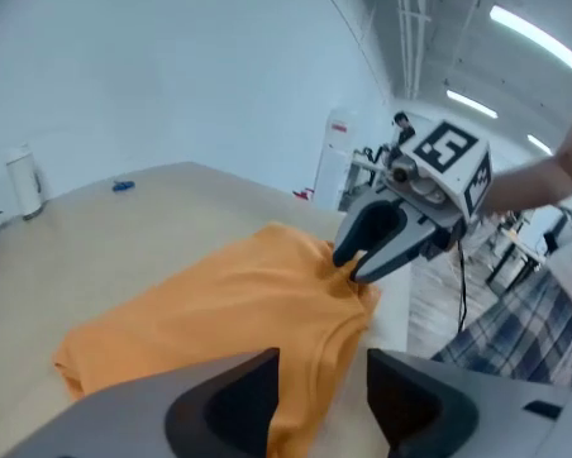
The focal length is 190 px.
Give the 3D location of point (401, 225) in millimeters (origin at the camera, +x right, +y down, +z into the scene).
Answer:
(119, -6, 177)

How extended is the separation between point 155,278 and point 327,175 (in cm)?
217.8

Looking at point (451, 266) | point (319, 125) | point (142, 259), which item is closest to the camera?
point (142, 259)

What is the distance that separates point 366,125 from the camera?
318.4 cm

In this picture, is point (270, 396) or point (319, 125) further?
point (319, 125)

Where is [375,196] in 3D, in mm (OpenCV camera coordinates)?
(106, -42, 216)

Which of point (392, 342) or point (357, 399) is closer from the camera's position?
point (357, 399)

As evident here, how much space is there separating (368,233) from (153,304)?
0.895ft

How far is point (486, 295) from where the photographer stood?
1.61 m

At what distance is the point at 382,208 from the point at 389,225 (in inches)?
1.10

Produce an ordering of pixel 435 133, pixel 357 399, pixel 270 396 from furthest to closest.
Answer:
pixel 435 133 → pixel 357 399 → pixel 270 396

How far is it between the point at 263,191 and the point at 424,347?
1503mm

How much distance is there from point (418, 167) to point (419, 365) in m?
0.19

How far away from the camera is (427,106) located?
3.74 m

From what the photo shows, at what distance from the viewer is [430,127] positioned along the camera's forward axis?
165 millimetres

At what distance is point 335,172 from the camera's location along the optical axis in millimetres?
2160

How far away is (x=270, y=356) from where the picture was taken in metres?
0.08

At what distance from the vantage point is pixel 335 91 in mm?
1814

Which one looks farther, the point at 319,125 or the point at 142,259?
the point at 319,125

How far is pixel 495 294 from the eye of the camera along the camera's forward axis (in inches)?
64.98

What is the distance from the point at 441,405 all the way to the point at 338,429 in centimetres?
14.9

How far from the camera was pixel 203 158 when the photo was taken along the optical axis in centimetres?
96.9

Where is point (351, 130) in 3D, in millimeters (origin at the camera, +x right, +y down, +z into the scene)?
(662, -1079, 1911)
